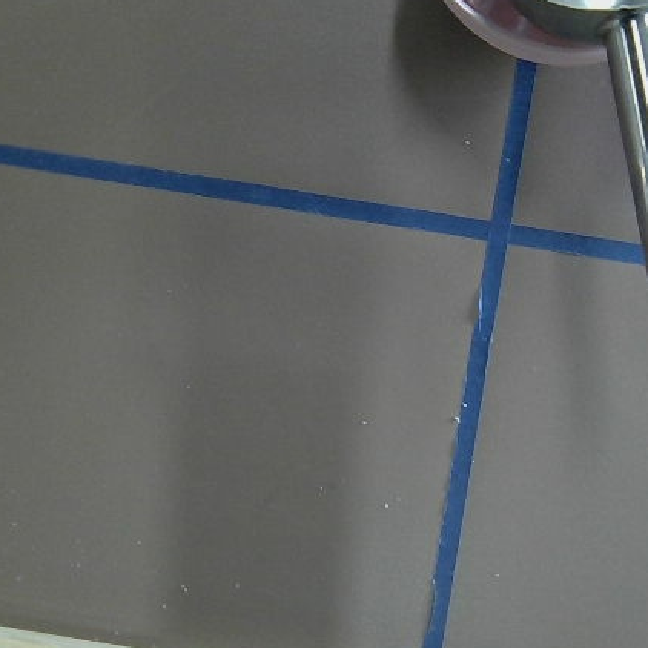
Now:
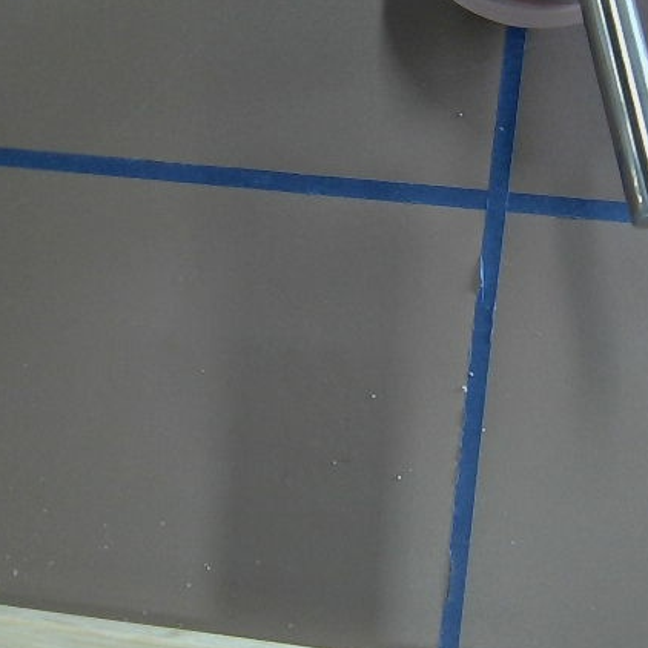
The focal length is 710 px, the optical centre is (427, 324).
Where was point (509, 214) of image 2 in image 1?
[510, 246]
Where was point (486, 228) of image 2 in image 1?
[486, 258]
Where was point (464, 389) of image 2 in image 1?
[456, 420]
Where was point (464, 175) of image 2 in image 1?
[467, 204]
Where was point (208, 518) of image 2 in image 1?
[186, 538]
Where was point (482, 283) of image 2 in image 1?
[480, 314]
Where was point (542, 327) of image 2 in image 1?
[537, 362]
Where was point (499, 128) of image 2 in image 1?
[506, 159]
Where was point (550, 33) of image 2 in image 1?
[562, 70]
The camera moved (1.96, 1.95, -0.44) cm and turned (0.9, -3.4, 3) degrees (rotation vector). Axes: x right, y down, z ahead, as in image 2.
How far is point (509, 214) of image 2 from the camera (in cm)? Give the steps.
In image 1: (510, 246)
Lens distortion: small
With the camera's turn undone = (510, 246) rotated by (-0.9, 3.4, -3) degrees = (549, 251)
Disparity in x = 549 - 509 = 40 px
Pixels from centre = 549 - 427 = 122 px
Depth = (focal length × move right - pixels from centre × move ahead) / disparity = (710 × 1.96 - 122 × (-0.44)) / 40 = (1391.6 - (-53.68)) / 40 = 1445.28 / 40 = 36.1 cm
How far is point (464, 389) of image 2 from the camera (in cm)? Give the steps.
In image 1: (456, 420)
Lens distortion: small
With the camera's turn undone = (456, 420) rotated by (-0.9, 3.4, -3) degrees = (504, 429)
Disparity in x = 504 - 464 = 40 px
Pixels from centre = 504 - 427 = 77 px
Depth = (focal length × move right - pixels from centre × move ahead) / disparity = (710 × 1.96 - 77 × (-0.44)) / 40 = (1391.6 - (-33.88)) / 40 = 1425.48 / 40 = 35.6 cm
